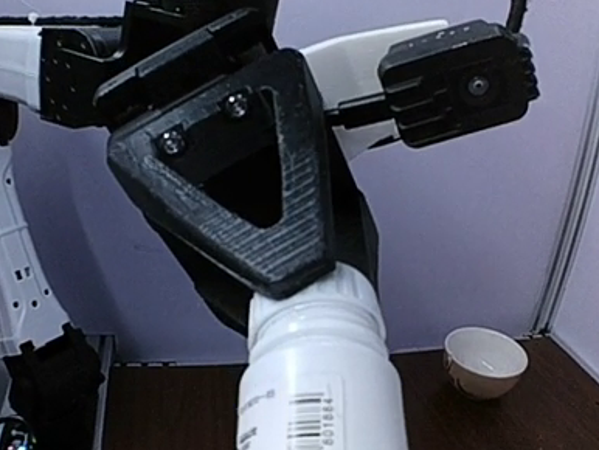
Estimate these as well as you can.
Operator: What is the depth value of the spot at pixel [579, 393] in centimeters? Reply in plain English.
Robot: 67.9 centimetres or so.
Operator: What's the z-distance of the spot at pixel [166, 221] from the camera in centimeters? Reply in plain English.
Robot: Looks like 13.1 centimetres.
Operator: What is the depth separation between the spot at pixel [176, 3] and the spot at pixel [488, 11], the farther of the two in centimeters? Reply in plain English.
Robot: By about 42.3 centimetres.
